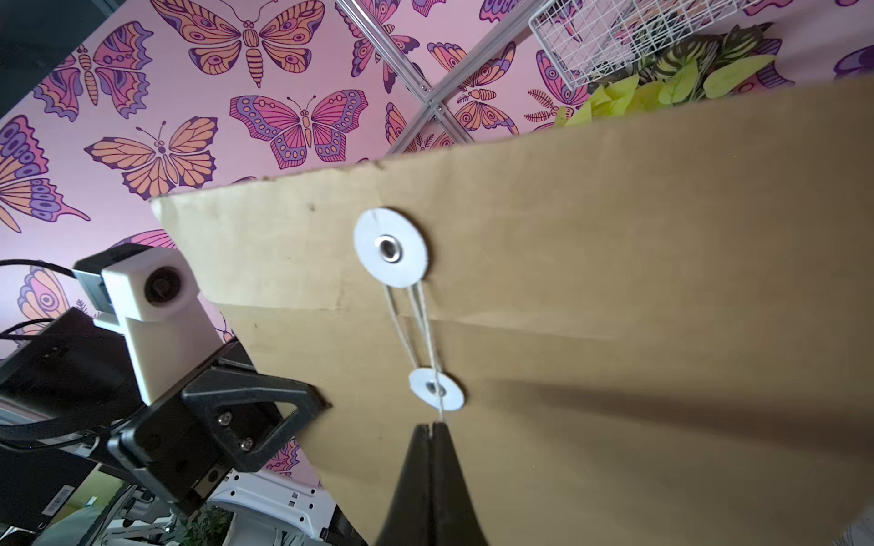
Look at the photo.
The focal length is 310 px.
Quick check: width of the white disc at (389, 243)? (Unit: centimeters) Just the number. 2.5
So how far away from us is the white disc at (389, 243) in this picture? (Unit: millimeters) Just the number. 93
